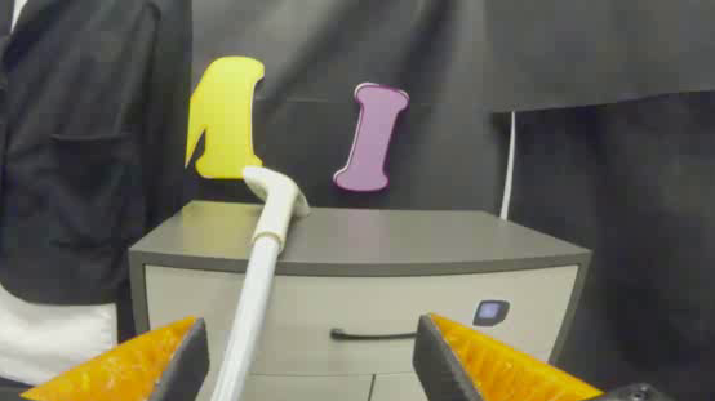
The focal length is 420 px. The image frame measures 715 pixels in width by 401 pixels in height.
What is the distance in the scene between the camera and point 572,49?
75.0cm

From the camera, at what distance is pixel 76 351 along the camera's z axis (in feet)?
1.386

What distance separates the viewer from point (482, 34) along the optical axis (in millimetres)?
1014

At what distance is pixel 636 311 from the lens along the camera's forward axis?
686mm

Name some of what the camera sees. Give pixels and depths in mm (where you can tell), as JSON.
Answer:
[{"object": "dark jacket", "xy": [48, 103], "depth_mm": 398}, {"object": "grey cabinet", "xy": [386, 239], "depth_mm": 495}, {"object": "white steamer hose", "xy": [244, 335]}, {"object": "white shirt", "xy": [12, 330], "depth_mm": 397}]

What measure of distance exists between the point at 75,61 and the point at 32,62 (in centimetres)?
6.5

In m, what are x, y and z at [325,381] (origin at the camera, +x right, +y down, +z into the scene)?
(-0.030, 0.224, 0.417)

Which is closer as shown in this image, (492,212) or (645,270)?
(645,270)

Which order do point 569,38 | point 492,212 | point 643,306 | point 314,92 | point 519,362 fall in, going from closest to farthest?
point 519,362 → point 643,306 → point 569,38 → point 314,92 → point 492,212

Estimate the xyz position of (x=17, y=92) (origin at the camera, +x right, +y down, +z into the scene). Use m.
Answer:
(-0.419, -0.148, 0.383)

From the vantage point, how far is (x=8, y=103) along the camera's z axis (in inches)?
14.94

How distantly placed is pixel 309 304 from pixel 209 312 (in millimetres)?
98

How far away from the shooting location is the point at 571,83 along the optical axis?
0.774 meters

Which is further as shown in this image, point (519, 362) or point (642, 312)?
point (642, 312)

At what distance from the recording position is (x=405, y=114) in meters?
1.049

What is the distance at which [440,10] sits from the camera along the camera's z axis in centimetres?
101.2

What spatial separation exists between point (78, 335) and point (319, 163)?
0.706 metres

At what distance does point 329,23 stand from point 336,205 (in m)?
0.513
